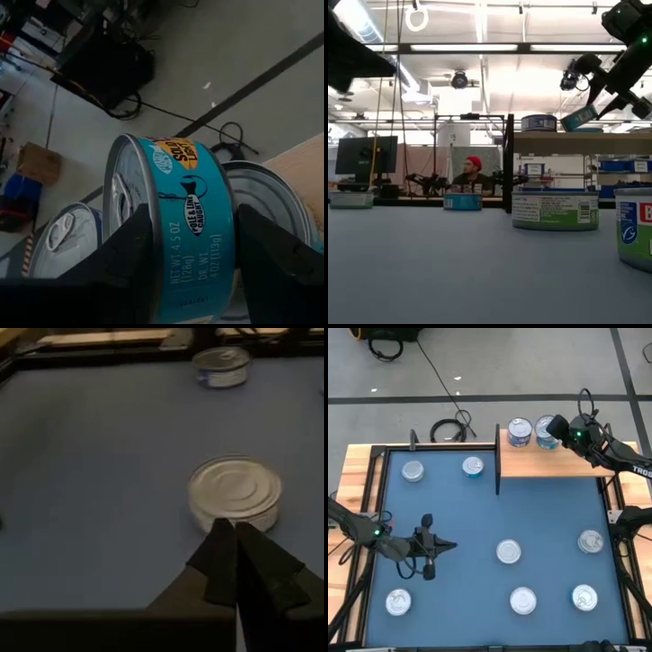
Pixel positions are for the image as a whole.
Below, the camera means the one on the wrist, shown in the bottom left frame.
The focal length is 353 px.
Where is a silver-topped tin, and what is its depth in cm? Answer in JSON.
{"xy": [236, 492], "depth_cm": 30.8}
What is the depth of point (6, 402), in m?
0.556
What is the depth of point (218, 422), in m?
0.457
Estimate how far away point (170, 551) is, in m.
0.303
